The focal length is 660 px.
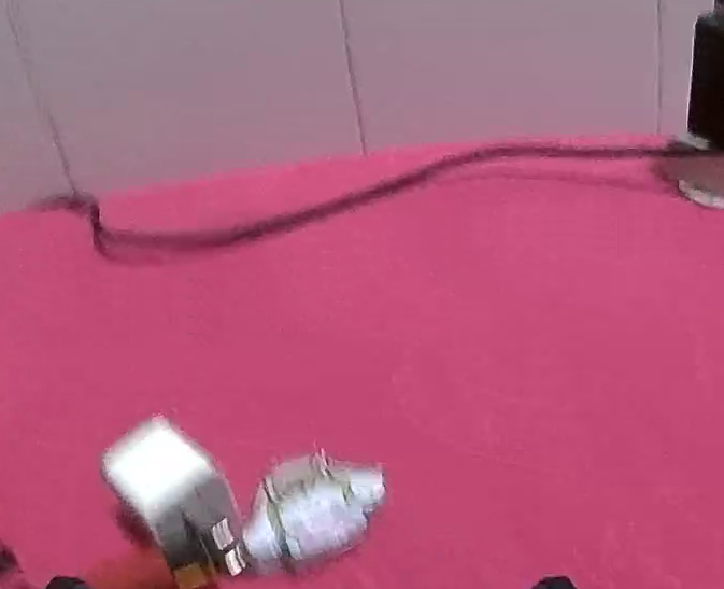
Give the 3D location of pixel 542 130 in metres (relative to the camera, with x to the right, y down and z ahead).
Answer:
(0.114, -0.105, 0.400)

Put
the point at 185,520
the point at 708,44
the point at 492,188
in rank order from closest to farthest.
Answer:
the point at 185,520, the point at 708,44, the point at 492,188

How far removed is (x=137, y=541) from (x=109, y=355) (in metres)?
0.10

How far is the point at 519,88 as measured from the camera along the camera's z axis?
15.20 inches

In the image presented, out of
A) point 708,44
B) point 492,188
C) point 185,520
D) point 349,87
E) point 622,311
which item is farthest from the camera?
point 349,87

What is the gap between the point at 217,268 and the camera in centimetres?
30.8

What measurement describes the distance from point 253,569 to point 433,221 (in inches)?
7.96

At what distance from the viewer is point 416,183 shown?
0.36 meters

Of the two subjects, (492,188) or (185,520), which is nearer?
(185,520)

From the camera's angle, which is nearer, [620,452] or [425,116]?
[620,452]

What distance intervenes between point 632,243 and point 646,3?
0.585 ft

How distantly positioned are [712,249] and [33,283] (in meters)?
0.34

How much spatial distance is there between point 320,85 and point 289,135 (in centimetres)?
3.7

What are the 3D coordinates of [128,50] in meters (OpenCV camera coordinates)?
(-0.137, -0.153, 0.366)

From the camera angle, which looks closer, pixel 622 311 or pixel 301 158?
pixel 622 311

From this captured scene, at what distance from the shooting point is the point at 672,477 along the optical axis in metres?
0.18

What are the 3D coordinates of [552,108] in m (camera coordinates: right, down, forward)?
(0.119, -0.119, 0.393)

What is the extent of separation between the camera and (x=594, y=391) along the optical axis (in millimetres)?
212

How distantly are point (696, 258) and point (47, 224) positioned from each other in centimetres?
37.0

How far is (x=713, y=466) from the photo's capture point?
7.03 inches

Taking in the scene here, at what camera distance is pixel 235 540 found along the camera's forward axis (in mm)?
160

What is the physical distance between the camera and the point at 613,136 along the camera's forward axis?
1.297 ft

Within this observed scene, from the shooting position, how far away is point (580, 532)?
16.6 centimetres
